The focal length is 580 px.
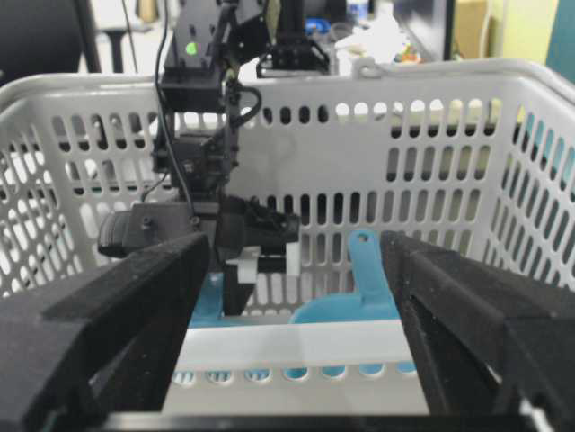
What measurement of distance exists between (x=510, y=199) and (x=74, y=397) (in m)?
0.451

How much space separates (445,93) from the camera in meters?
0.454

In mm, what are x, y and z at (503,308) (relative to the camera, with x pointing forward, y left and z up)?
(91, -34, -13)

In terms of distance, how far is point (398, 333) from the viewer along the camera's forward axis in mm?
232

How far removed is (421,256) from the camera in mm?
124

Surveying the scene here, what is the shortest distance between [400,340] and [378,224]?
29.7 cm

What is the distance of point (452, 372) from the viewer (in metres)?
0.120

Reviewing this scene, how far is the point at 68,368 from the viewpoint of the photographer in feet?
0.264

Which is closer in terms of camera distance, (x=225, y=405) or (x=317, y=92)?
(x=225, y=405)

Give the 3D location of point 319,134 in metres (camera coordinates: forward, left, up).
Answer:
(0.468, -0.028, 0.072)

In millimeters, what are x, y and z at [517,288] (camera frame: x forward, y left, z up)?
(100, -40, -11)

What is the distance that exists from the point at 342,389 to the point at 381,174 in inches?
10.07

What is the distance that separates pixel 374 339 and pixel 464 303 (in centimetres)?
13.6

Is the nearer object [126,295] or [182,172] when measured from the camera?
[126,295]

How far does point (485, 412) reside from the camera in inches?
4.44

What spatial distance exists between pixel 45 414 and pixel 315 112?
1.313 ft

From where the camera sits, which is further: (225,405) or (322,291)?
(322,291)

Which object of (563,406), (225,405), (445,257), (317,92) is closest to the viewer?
(563,406)

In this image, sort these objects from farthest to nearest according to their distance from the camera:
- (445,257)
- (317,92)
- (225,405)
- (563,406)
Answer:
(317,92), (225,405), (445,257), (563,406)

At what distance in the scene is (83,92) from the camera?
1.456 ft

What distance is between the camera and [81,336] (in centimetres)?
8.3

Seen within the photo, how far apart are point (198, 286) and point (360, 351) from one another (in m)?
0.099

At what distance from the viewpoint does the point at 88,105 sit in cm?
45.0
